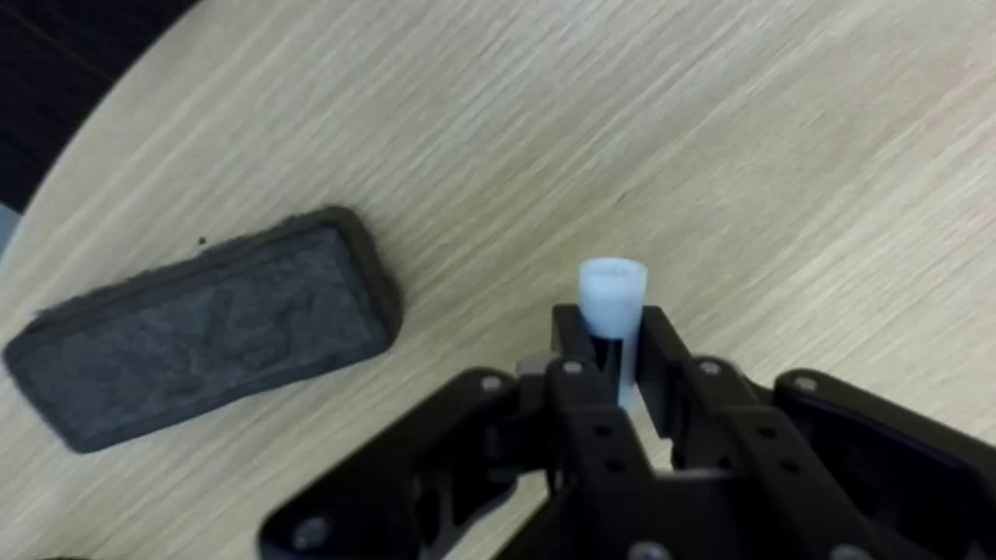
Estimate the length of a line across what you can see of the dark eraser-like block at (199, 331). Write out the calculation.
Actual size ≈ 12.7 cm
Edge pixels: (21, 392), (386, 268)
Size in the image = sqrt((386 - 21)^2 + (392 - 268)^2) = 385 px
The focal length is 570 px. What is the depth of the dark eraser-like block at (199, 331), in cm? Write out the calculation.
Depth = focal length * actual size / size in the image = 570 * 12.7 / 385 = 18.8 cm
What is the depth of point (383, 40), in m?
0.183
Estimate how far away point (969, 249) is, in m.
0.222
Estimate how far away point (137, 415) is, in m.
0.195
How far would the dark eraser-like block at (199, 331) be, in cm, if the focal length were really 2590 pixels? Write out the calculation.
Depth = focal length * actual size / size in the image = 2590 * 12.7 / 385 = 85.4 cm
